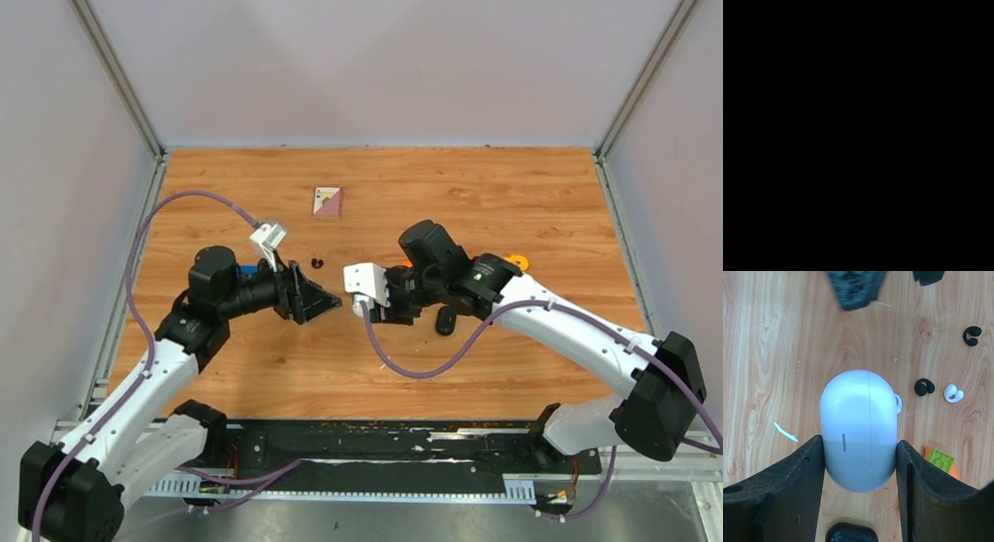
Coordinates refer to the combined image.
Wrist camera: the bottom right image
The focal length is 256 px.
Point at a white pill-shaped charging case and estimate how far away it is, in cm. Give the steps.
Location: (859, 428)
Opposite edges: (859, 369), (859, 492)
Apparent size = 492 − 369 = 123 px
Real size ≈ 6.3 cm
Depth = focal length × real size / apparent size = 256 × 6.3 / 123 = 13.1 cm
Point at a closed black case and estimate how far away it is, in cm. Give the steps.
Location: (852, 540)
Opposite edges: (825, 539), (877, 539)
Apparent size = 877 − 825 = 52 px
Real size ≈ 6.5 cm
Depth = focal length × real size / apparent size = 256 × 6.5 / 52 = 32.0 cm
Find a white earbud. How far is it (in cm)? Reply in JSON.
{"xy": [953, 394], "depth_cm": 34.2}
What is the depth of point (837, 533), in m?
0.301
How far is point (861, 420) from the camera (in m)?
0.121
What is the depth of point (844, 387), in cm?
11.9
